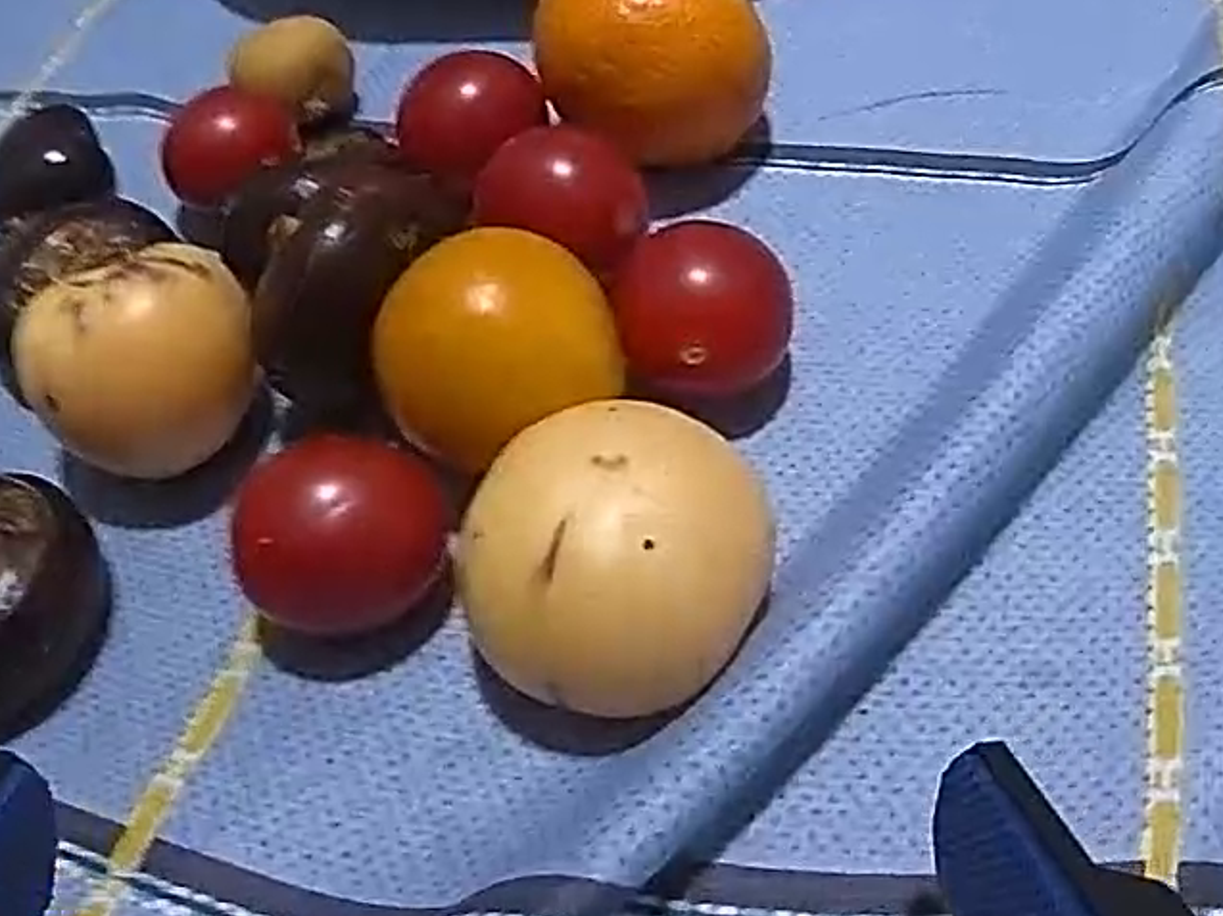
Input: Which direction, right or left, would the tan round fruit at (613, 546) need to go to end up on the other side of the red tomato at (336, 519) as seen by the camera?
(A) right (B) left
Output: (B) left
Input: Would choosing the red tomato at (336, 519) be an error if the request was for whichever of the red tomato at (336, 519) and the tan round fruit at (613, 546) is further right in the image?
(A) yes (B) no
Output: (A) yes
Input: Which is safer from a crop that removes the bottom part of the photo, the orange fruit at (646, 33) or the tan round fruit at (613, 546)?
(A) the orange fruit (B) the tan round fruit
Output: (A) the orange fruit
